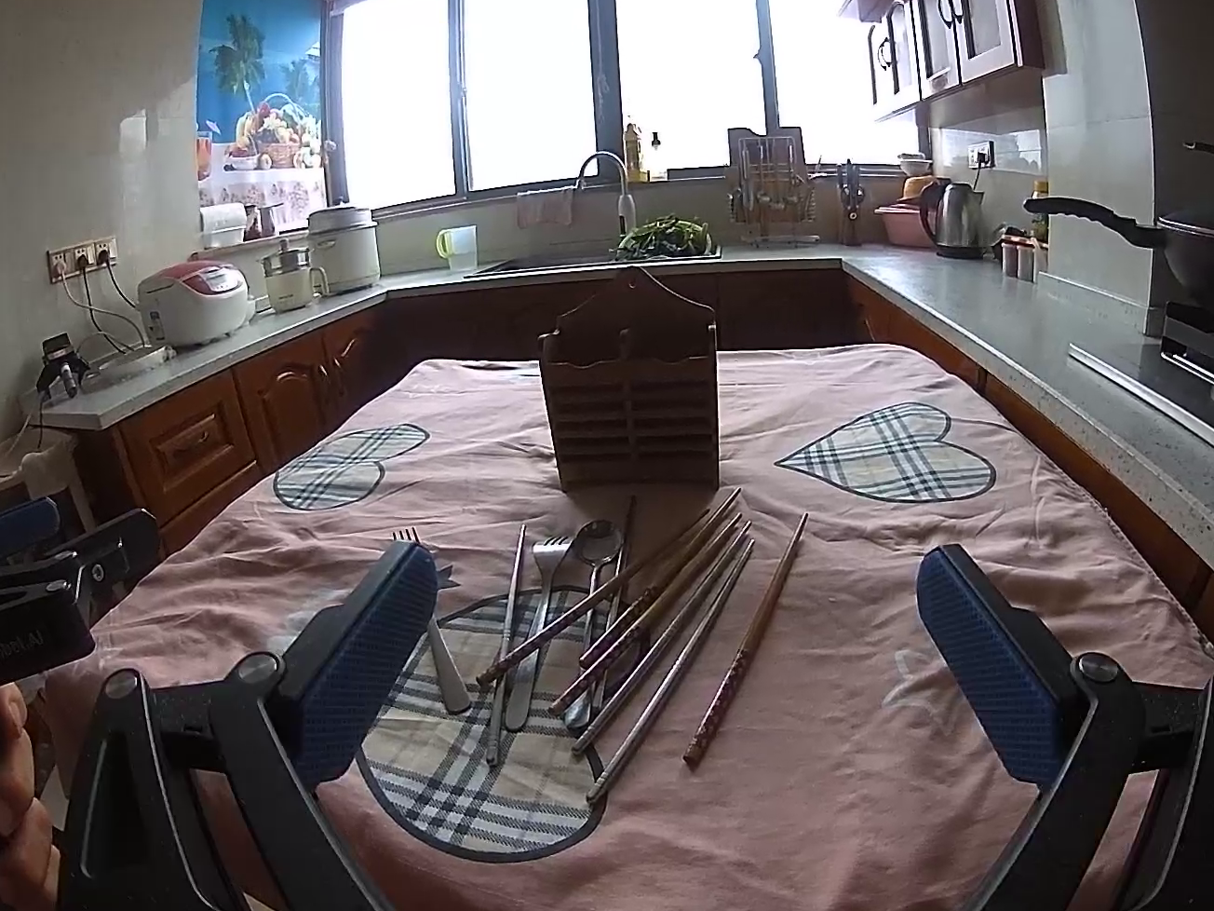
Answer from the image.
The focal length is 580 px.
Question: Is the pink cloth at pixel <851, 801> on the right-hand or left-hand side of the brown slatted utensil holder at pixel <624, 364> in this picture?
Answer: right

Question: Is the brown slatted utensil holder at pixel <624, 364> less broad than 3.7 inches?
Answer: no

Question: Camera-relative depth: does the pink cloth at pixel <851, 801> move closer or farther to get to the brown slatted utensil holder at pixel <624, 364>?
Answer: farther

